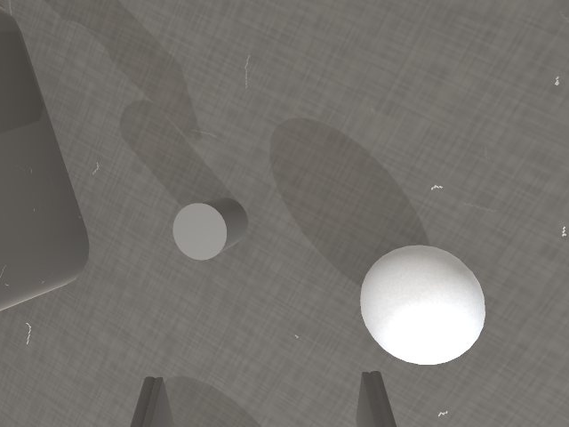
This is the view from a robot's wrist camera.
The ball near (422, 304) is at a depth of 12.6 centimetres.
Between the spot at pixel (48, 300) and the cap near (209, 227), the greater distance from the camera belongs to the spot at pixel (48, 300).
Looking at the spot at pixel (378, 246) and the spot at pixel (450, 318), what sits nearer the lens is the spot at pixel (450, 318).
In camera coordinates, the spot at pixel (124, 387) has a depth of 19.8 centimetres.
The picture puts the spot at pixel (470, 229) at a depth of 15.9 centimetres.
